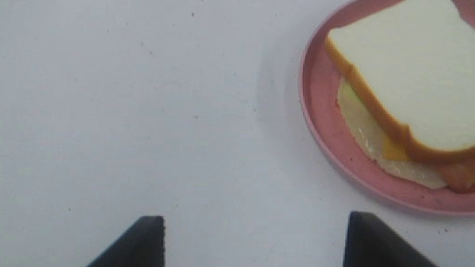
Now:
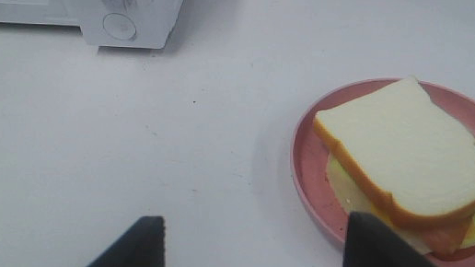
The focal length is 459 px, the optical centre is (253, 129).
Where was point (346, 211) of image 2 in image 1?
[357, 142]
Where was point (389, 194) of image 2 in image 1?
[406, 127]
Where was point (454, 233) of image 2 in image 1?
[472, 167]
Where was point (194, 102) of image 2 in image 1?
[193, 15]
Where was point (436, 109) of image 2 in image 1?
[465, 26]
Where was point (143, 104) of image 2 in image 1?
[136, 17]
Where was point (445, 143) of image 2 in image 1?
[472, 67]
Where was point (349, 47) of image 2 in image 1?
out of view
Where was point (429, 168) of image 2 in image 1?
[452, 97]
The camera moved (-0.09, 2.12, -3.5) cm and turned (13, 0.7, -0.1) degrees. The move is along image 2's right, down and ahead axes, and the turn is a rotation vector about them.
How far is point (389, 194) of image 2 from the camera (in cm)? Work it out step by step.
Match in image 1: (406, 127)
Lens distortion: small
Corrected for the turn = (406, 127) rotated by (-13, -0.7, 0.1) degrees = (403, 233)
Parallax in y = 233 - 194 = 39 px
Pixels from centre = 233 - 129 = 104 px
Depth = (focal length * move down - pixels from centre * move ahead) / parallax = (459 * 2.12 - 104 * (-3.5)) / 39 = (973.08 - (-364)) / 39 = 1337.08 / 39 = 34.3 cm
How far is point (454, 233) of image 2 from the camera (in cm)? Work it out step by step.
Match in image 1: (472, 167)
Lens distortion: small
Corrected for the turn = (472, 167) rotated by (-13, -0.7, 0.1) degrees = (475, 276)
Parallax in y = 276 - 233 = 43 px
Pixels from centre = 276 - 129 = 147 px
Depth = (focal length * move down - pixels from centre * move ahead) / parallax = (459 * 2.12 - 147 * (-3.5)) / 43 = (973.08 - (-514.5)) / 43 = 1487.58 / 43 = 34.6 cm
